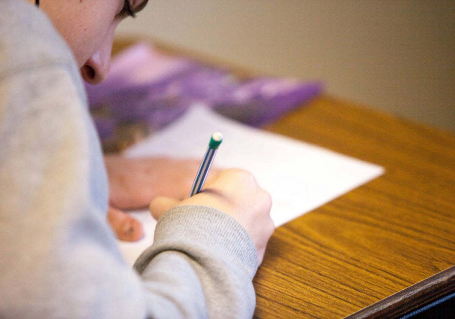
Actual length of the white paper sheet, please. Report lengths in inches.
Answer: Best guess, 9.9 inches.
Edge to edge, how wide is the pen, in inches?
Answer: I'd estimate 0.3 inches.
Tell which is farther away: the white paper sheet or the pen.
Answer: The white paper sheet is deeper.
